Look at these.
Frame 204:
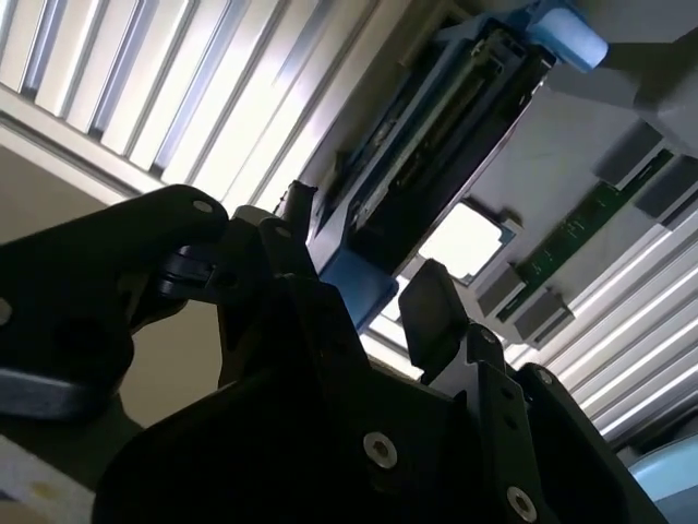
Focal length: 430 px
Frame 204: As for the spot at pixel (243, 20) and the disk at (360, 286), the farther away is the spot at pixel (243, 20).
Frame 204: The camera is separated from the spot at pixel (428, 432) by 3 inches.
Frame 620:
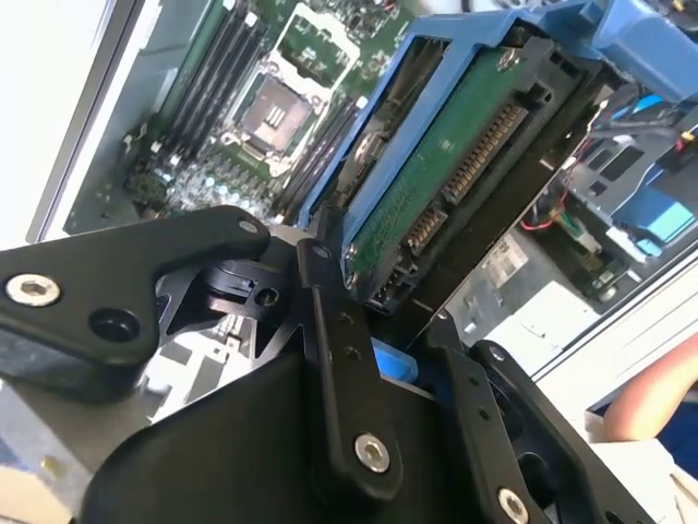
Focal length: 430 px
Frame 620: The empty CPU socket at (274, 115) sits 16 inches from the camera.
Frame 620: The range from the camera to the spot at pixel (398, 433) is 3 inches.
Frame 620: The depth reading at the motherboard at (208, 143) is 17 inches.
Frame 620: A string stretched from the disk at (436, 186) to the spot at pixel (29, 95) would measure 14 inches.
